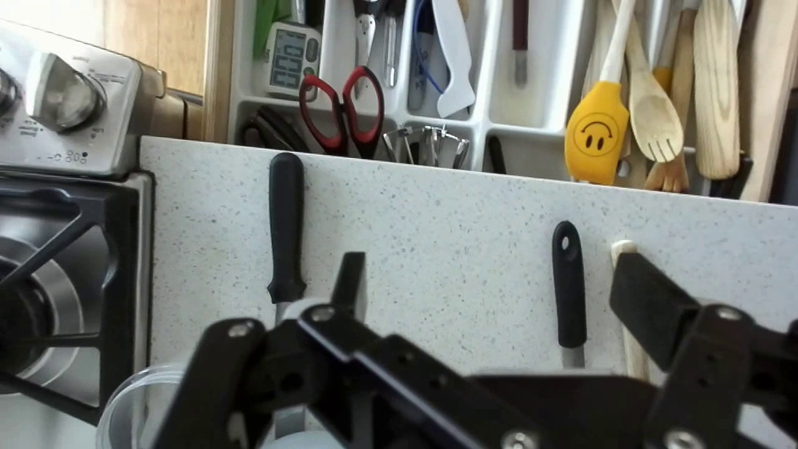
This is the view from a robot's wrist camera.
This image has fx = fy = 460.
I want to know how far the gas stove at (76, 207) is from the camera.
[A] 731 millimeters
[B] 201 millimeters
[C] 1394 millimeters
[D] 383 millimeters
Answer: [D] 383 millimeters
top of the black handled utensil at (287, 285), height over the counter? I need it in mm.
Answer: 20 millimeters
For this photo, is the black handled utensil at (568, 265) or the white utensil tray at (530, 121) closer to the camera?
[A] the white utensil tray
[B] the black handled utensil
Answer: [B] the black handled utensil
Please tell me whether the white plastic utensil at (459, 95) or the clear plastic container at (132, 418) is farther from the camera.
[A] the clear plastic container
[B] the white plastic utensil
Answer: [B] the white plastic utensil
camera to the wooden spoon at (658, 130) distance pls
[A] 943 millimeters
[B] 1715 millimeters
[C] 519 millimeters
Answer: [C] 519 millimeters
